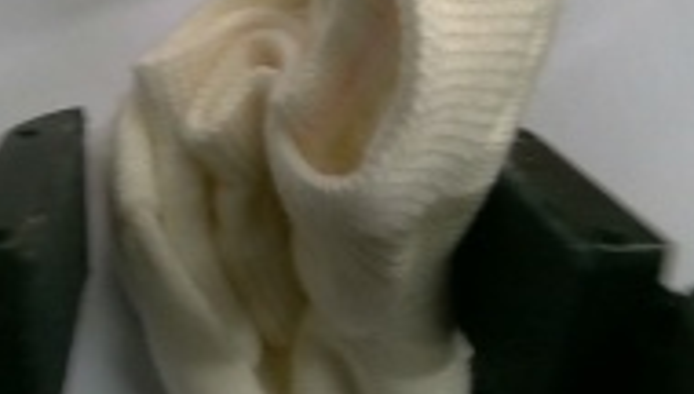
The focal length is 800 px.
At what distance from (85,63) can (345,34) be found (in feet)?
0.17

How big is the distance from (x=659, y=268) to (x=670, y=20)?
0.22m

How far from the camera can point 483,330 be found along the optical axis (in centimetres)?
8.8

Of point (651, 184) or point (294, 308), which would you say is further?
point (651, 184)

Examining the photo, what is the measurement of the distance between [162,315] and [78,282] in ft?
0.04

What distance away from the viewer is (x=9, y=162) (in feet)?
0.26

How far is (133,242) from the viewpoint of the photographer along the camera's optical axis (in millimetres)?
90

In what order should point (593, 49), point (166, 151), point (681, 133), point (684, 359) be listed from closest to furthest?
point (684, 359), point (166, 151), point (593, 49), point (681, 133)

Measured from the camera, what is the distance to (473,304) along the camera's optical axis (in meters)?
0.09

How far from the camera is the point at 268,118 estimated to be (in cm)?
8.8

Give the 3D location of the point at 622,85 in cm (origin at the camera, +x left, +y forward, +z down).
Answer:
(-7.5, 24.0, -3.2)

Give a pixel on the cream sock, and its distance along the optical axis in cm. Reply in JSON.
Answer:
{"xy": [330, 220], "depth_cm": 8.2}

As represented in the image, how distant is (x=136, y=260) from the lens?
3.57 inches

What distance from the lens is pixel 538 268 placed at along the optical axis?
0.08 meters

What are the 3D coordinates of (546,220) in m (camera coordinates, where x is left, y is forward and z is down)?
(-0.018, 0.078, 0.002)

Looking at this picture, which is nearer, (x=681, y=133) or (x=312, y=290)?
(x=312, y=290)

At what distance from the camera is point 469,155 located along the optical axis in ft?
0.27

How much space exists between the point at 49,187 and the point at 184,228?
20 millimetres
